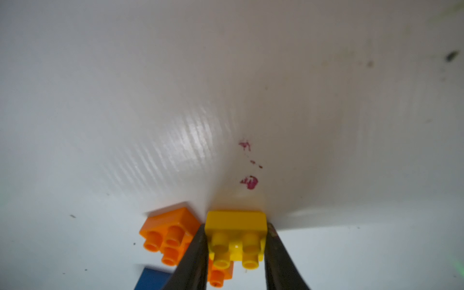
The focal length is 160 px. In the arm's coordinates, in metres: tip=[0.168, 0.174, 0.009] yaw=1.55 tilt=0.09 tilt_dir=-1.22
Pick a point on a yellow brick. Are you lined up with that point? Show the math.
Yellow brick: pixel (236, 220)
Where the gripper would land: (235, 235)
Error right in the image ≈ 0.001 m
Error up in the image ≈ 0.013 m
Image right, in the arm's axes = (cos(yaw), sin(yaw)) = (cos(1.55), sin(1.55)) = (0.021, 1.000)
Image up, in the arm's axes = (-sin(yaw), cos(yaw)) = (-1.000, 0.021)
Move = error right × image right + error up × image up = 0.001 × (0.021, 1.000) + 0.013 × (-1.000, 0.021) = (-0.013, 0.001) m
New position = tip + move = (0.168, 0.174) + (-0.013, 0.001) = (0.155, 0.175) m
Distance to move = √((-0.013)² + 0.001²) = 0.013 m
Lined up (within 0.02 m)? 0.013 < 0.02, so yes
